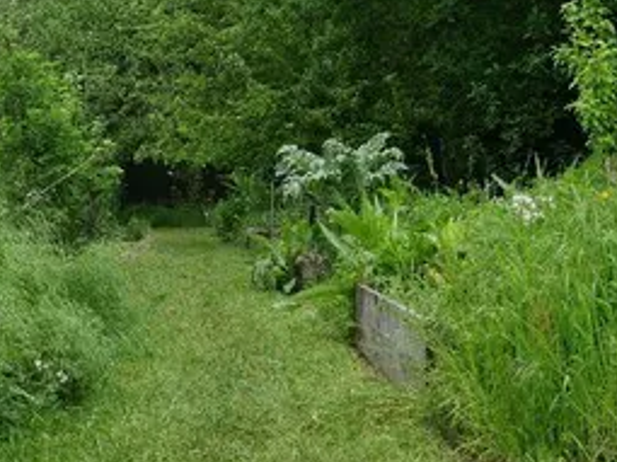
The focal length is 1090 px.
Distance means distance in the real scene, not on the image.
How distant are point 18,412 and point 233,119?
40.5ft

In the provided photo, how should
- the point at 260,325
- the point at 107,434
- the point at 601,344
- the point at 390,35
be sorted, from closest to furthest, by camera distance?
the point at 601,344, the point at 107,434, the point at 260,325, the point at 390,35

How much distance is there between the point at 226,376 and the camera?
19.3ft

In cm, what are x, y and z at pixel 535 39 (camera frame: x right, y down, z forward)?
(256, -216, 1225)

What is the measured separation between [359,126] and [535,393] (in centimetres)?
1165

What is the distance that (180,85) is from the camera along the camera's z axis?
19.2 m

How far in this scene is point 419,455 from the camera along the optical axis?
160 inches

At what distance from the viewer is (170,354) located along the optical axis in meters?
6.70

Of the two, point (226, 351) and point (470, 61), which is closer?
point (226, 351)

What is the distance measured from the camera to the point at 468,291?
4.45m

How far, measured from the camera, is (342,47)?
14516 mm

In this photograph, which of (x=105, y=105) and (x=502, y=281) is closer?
(x=502, y=281)

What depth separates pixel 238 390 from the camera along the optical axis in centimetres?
547

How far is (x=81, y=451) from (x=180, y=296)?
5642 mm

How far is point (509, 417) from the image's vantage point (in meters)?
3.75

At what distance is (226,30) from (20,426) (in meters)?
13.4

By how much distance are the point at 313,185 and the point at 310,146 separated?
501 cm

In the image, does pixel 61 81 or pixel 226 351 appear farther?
pixel 61 81

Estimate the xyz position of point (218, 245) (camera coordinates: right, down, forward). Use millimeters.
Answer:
(-1523, 237, 18394)

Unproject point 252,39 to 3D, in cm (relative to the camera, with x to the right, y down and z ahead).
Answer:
(-86, -294, 1651)

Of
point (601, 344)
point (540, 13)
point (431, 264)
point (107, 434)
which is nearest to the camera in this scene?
point (601, 344)

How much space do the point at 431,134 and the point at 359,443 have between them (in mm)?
11061

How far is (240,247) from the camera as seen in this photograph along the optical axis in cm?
1721
